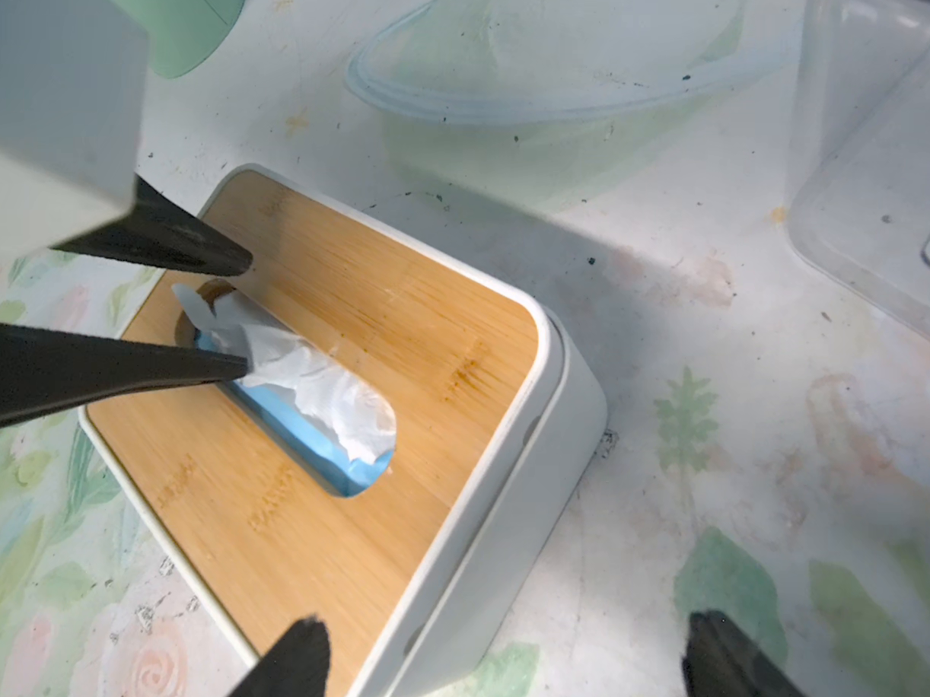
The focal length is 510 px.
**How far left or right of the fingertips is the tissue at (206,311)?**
left by 4.1 inches

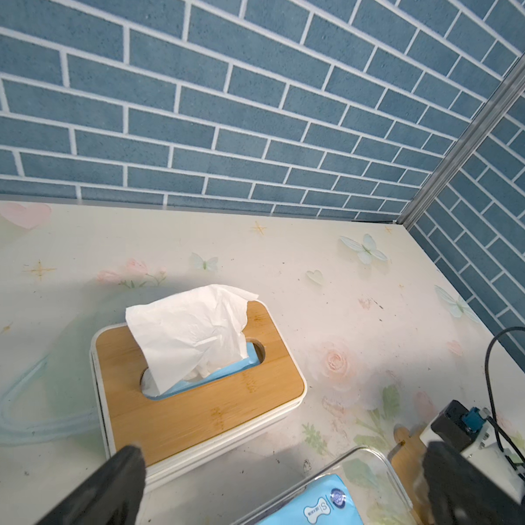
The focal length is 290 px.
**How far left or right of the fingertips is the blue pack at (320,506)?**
right by 1.2 inches

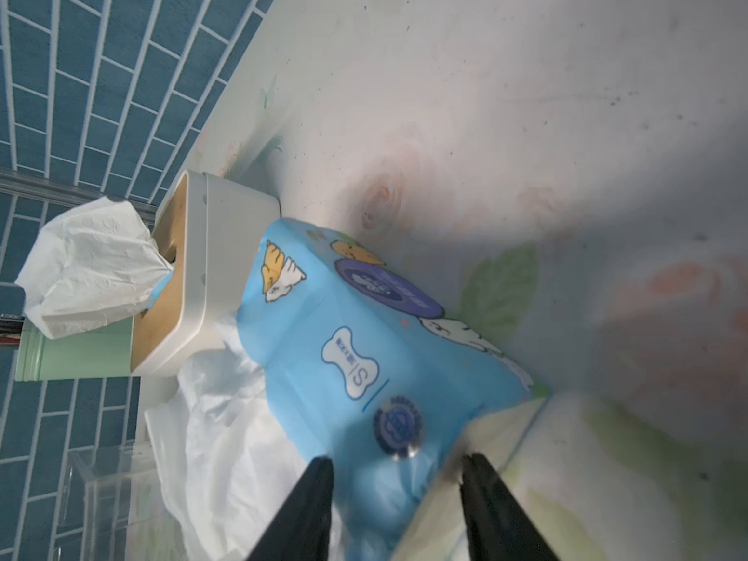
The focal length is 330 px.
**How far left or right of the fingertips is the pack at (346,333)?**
left by 0.5 inches

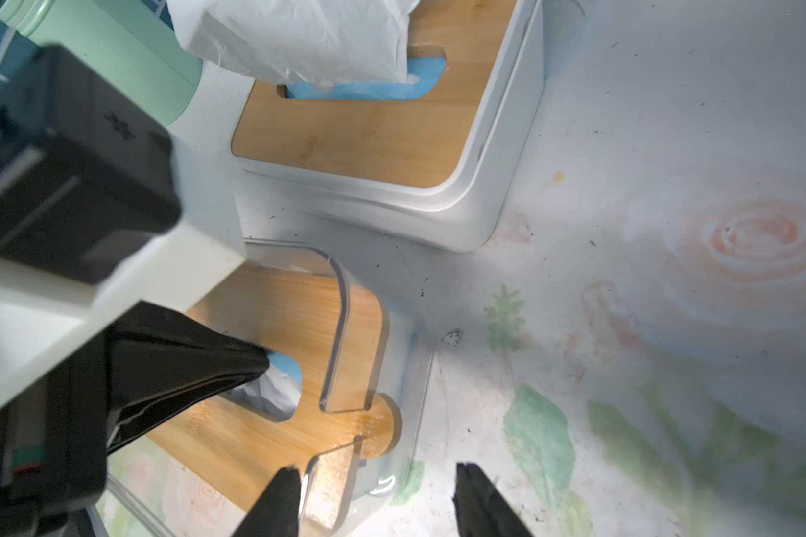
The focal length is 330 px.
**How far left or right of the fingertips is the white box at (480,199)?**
right by 2.2 inches

